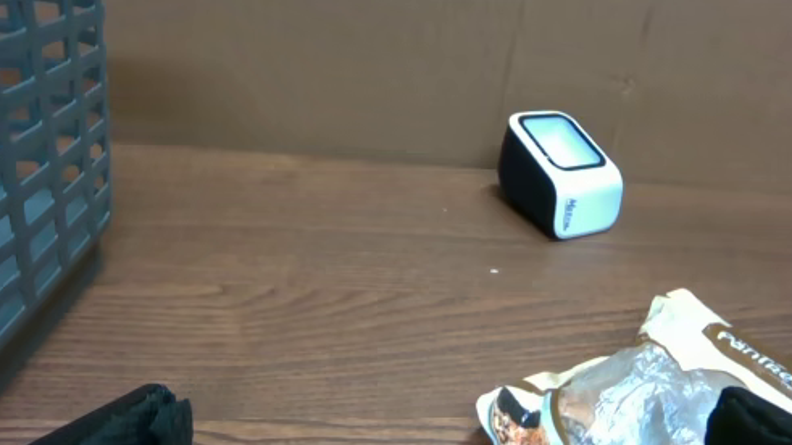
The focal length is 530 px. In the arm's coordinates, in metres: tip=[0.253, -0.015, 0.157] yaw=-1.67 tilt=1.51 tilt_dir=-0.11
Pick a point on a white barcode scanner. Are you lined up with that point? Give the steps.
White barcode scanner: pixel (560, 178)
Where the gripper would land if lowered vertically: below the picture
Offset right in the picture ≈ 0.138 m
Offset up in the picture ≈ 0.387 m
Picture right, in the arm's axes = (cos(yaw), sin(yaw)) = (cos(-1.67), sin(-1.67)) = (-0.099, -0.995)
Picture up, in the arm's axes = (-sin(yaw), cos(yaw)) = (0.995, -0.099)
Move = offset right · picture right + offset up · picture up = 0.138 · (-0.099, -0.995) + 0.387 · (0.995, -0.099) = (0.371, -0.176) m
Goal = tip + move = (0.253, -0.015) + (0.371, -0.176) = (0.624, -0.191) m
Distance to move = √(0.371² + (-0.176)²) = 0.411 m
Lined up (within 0.02 m)? 0.411 ≥ 0.02, so no
